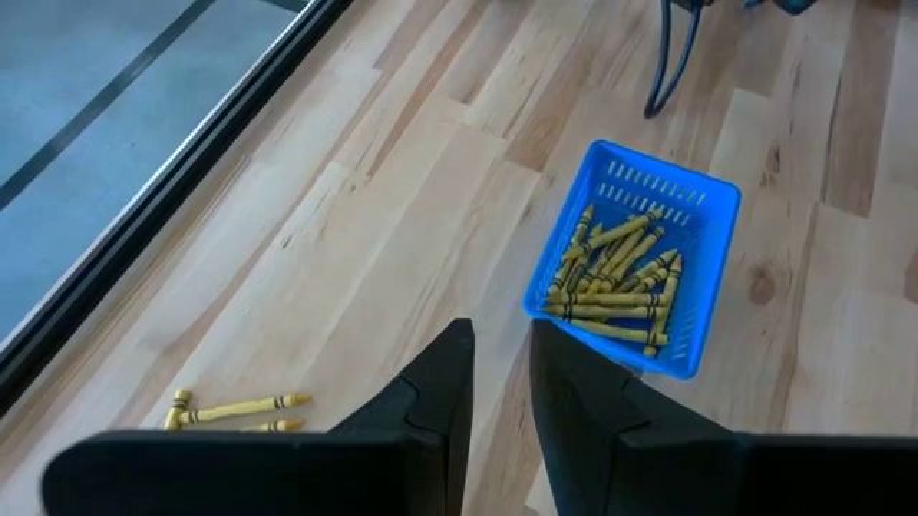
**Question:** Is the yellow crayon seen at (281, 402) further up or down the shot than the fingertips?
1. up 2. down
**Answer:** 2

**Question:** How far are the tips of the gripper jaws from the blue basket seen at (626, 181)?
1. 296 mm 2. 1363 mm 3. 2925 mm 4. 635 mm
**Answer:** 1

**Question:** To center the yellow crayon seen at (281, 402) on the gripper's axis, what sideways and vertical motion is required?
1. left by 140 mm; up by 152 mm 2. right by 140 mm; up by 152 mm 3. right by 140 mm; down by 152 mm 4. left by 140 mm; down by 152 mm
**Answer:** 4

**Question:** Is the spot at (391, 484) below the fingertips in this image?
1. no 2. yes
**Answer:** 2

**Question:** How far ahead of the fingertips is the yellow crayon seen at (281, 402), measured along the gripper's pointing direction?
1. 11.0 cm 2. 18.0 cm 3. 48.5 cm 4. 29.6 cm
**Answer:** 2

